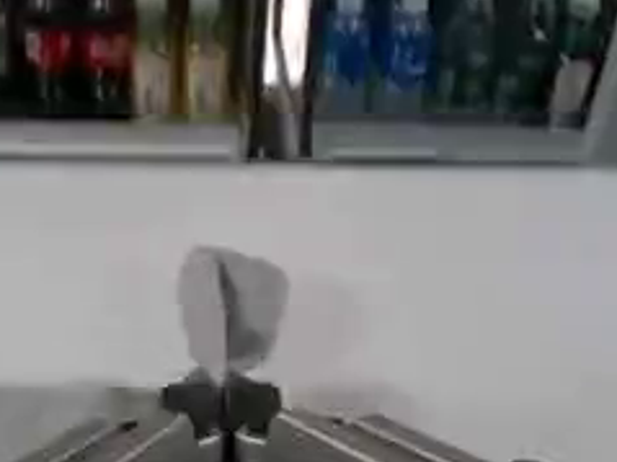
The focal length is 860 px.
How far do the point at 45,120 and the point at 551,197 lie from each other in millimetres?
919

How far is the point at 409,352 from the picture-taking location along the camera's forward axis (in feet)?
0.89

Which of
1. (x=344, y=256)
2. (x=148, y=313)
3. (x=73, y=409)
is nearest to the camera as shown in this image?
(x=73, y=409)

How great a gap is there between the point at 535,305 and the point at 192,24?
0.88 m

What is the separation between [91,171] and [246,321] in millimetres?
114

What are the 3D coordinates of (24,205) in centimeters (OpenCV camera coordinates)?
(-10.8, -1.0, 31.3)

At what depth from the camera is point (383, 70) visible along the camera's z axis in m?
1.14

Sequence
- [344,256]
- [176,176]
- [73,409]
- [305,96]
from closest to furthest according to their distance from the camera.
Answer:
[73,409]
[344,256]
[176,176]
[305,96]

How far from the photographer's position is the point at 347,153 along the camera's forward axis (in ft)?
3.73

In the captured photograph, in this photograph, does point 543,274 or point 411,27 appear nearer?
point 543,274

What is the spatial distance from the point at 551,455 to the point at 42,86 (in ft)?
3.26

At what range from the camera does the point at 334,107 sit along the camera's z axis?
1.16 m

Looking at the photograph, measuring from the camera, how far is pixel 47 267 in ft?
0.94

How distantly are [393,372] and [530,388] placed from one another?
40 millimetres

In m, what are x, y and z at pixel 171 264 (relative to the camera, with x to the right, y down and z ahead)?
(-0.048, 0.012, 0.294)

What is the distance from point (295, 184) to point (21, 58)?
88.2cm

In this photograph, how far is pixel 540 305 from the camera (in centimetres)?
29.7

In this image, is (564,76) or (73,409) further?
(564,76)

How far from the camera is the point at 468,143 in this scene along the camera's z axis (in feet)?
3.84

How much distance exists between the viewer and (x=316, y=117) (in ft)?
3.78

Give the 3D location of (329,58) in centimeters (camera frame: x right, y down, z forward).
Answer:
(2.3, -22.3, 111.1)

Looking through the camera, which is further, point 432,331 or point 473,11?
point 473,11

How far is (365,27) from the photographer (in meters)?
1.12
